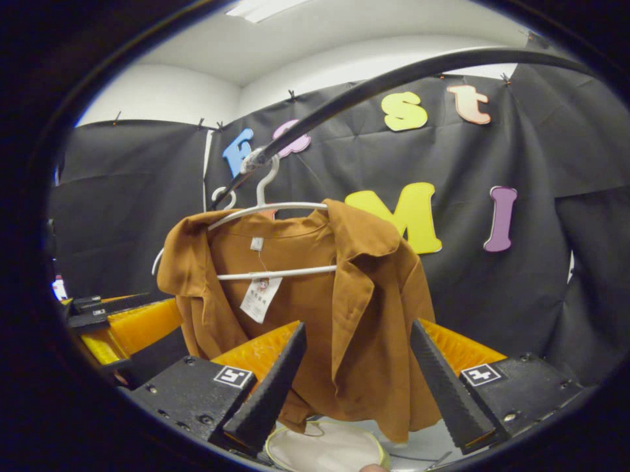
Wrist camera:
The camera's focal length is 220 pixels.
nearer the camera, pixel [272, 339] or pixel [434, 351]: pixel [434, 351]
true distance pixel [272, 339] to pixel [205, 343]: 21 cm
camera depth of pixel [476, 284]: 63 cm
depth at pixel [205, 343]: 24 cm
